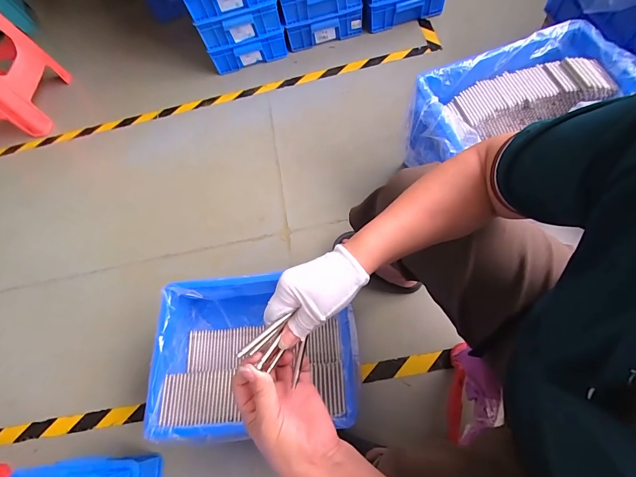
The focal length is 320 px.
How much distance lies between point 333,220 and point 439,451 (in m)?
0.659

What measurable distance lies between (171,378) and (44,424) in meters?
0.486

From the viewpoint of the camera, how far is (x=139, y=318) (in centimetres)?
94.5

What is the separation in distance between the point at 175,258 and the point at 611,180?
97.6 centimetres

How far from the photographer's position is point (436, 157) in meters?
0.702

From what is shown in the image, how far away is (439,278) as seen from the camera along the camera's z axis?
20.17 inches

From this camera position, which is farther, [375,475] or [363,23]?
[363,23]

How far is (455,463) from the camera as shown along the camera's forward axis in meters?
0.401

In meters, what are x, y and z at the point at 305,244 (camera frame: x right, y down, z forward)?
(-0.036, 0.017, 0.966)

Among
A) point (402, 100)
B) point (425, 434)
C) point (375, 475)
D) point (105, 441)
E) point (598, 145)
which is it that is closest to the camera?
point (598, 145)

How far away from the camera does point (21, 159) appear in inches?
47.27

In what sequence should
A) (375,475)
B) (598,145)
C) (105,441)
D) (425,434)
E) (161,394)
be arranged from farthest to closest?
(105,441), (425,434), (161,394), (375,475), (598,145)

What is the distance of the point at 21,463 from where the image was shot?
2.651 feet

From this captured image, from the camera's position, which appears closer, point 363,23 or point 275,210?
point 275,210

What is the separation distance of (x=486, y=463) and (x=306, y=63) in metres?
1.316

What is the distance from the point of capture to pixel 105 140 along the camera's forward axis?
1248 mm

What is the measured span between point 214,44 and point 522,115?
1016 millimetres

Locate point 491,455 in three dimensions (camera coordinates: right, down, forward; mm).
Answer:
(215, 270, 403)

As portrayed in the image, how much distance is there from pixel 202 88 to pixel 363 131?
708 mm

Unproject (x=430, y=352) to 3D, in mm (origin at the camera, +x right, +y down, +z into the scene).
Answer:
(275, 279, 794)

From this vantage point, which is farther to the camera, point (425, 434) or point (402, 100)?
point (402, 100)

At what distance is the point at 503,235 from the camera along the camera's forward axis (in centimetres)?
41.8

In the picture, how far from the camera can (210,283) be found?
28.50 inches
